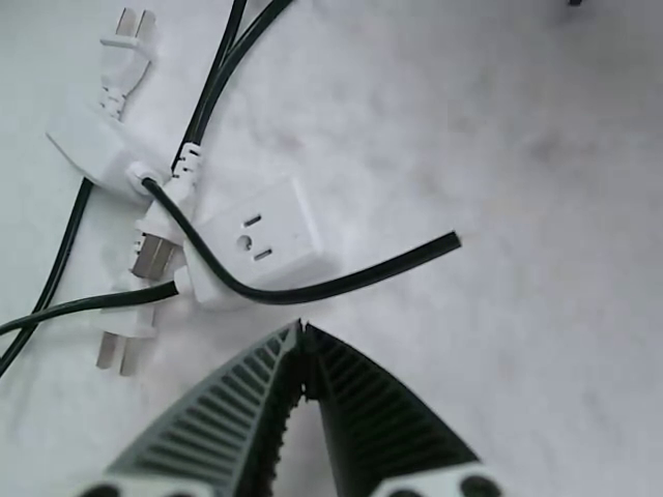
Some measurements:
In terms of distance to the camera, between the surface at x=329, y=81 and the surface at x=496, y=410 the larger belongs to the surface at x=329, y=81.
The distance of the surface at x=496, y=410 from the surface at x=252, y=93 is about 14.4 centimeters.
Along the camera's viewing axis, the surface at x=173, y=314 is 18.0 centimeters out.
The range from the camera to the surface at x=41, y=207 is 22.0 centimeters.
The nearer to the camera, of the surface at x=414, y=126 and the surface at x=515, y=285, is the surface at x=515, y=285.
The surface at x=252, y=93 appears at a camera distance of 18.7 centimeters.
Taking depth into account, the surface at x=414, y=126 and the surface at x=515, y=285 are 6.2 centimeters apart.
